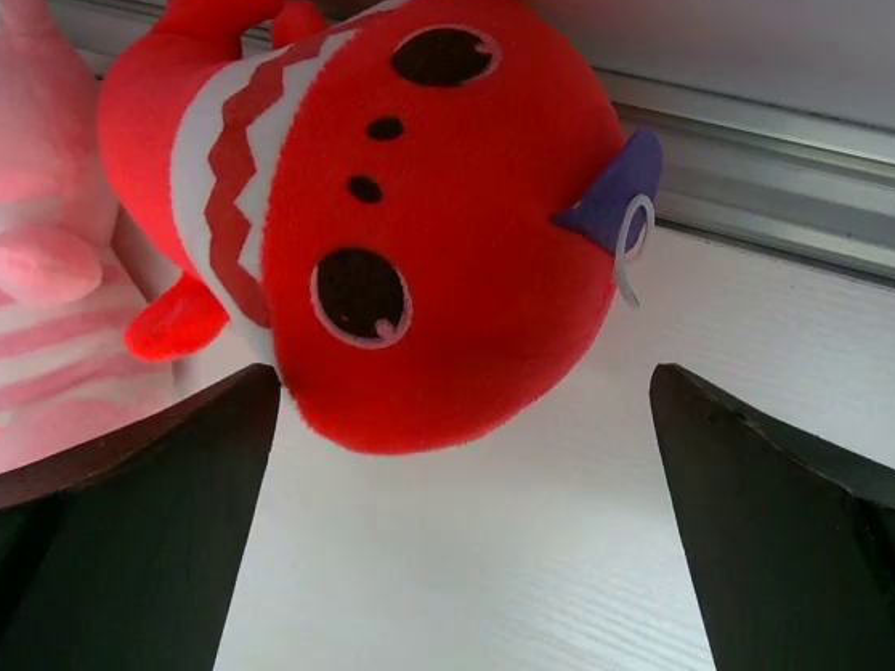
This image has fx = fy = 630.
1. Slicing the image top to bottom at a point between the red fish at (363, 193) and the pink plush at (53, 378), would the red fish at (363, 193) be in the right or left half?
right
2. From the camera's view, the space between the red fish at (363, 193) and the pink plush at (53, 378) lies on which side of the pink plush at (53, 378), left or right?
right
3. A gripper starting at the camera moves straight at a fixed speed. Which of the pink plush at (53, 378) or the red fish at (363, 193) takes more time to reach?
the pink plush
